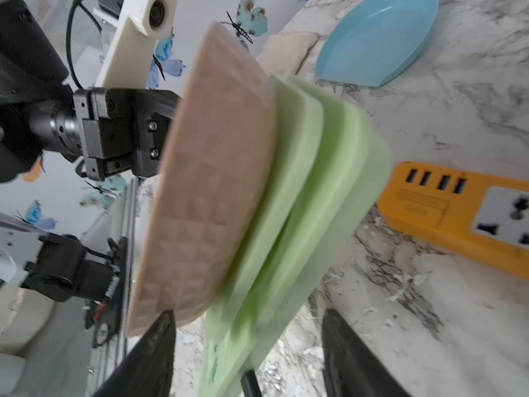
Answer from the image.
Input: To aim at the small port at pixel 461,180, where should the TCP go, across and up or down?
Output: Adjust 15.8 cm to the right and 1.3 cm up.
Input: How far in front of the end effector tip, along its axis, is the small port at pixel 461,180?
Output: Approximately 9.9 cm.
Input: Along the approach axis only, how far from the fingertips to the blue scoop?
Output: About 31.7 cm.
Input: Tell me the sideways distance I'd have to cover to line up with the orange power strip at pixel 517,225.
Output: Just about 16.5 cm to the right.
Input: up or down, tool frame, gripper line to the blue scoop, how far
Output: Moving 10.6 cm up aligns it.
Input: If we only count the gripper's forward direction, how far is the orange power strip from the fingertips?
Output: Around 6.0 cm forward.
Input: Could you work out how far sideways the hand must move to line up with the blue scoop?
Output: It comes to 18.0 cm to the right.
